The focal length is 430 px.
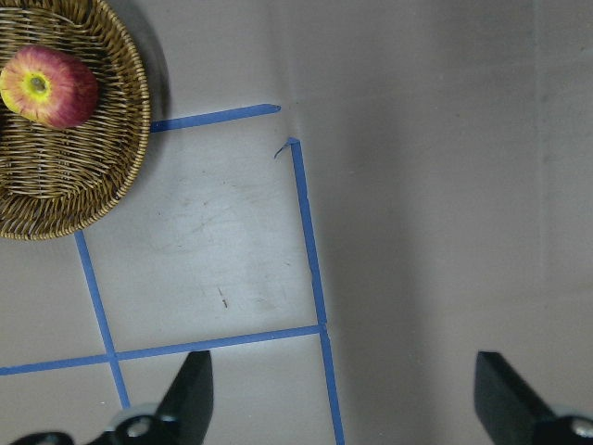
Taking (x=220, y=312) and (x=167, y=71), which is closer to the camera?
(x=167, y=71)

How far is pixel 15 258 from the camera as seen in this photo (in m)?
0.460

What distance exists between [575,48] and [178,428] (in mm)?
463

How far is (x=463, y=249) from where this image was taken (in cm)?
45.3

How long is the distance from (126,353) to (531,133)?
0.488 m

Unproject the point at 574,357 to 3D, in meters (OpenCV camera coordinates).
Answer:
(0.303, 0.152, 0.485)

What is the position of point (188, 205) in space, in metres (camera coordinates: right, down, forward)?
(-0.119, -0.017, 0.444)

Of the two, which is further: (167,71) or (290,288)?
(290,288)

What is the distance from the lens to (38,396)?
0.504 m

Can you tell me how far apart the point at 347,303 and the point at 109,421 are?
0.317m

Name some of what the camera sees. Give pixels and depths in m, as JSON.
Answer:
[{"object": "apple", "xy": [46, 85], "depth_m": 0.361}]

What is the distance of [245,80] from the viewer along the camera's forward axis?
413 millimetres

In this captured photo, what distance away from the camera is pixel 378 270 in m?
0.460

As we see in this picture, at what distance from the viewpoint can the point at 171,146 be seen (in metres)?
0.429

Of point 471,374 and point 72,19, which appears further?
point 471,374

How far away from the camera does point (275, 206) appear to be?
0.444 metres

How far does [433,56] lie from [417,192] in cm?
13.0

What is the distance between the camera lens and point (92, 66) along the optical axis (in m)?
0.411
